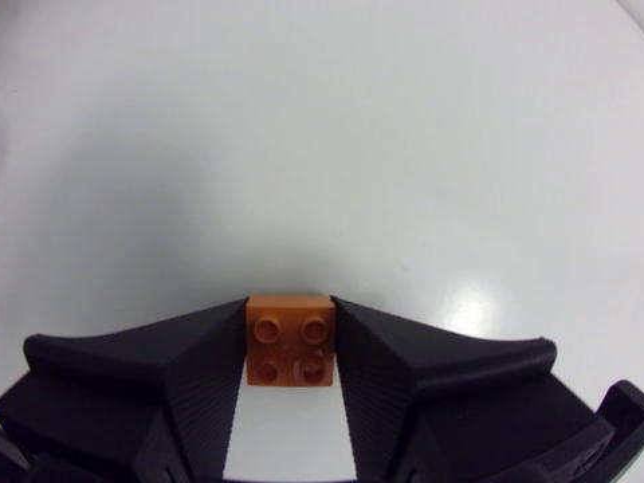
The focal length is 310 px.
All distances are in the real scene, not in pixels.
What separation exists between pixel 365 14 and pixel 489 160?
0.354ft

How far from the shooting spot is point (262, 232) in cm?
12.7

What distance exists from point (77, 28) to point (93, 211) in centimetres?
18.1

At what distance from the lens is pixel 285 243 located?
0.13 metres

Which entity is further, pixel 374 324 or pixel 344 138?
pixel 344 138

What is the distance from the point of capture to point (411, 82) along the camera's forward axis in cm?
13.6

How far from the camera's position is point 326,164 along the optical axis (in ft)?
0.43

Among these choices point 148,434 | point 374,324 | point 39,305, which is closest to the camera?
point 148,434

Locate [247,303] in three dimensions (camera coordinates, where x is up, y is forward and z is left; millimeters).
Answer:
(-22, 105, 26)

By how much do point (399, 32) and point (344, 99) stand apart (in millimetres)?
61

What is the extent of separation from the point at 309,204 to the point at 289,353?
61 millimetres

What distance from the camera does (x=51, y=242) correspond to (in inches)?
4.94

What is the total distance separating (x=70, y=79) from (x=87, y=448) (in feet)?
0.76

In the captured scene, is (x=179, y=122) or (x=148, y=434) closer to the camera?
(x=148, y=434)

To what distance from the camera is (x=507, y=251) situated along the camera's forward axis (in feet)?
0.42

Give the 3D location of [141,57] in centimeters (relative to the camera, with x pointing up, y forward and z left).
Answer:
(11.3, 13.7, 10.8)

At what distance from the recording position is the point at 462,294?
0.13 m

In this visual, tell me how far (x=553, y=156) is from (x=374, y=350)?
156 millimetres

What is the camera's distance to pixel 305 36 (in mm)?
138

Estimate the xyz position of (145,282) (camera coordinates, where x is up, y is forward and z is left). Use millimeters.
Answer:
(-20, 124, 81)

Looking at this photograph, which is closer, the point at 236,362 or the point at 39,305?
the point at 236,362

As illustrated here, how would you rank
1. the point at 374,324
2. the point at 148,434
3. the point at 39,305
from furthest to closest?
the point at 39,305 → the point at 374,324 → the point at 148,434

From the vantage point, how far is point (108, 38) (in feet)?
0.46
